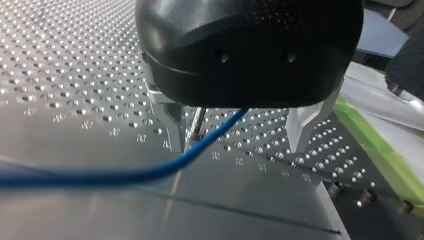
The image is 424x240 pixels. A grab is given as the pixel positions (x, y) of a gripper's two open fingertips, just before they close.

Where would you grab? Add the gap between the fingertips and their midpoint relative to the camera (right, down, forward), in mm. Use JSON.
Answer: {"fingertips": [[169, 149], [201, 175]], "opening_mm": 33, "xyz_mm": [-22, 23, 216]}

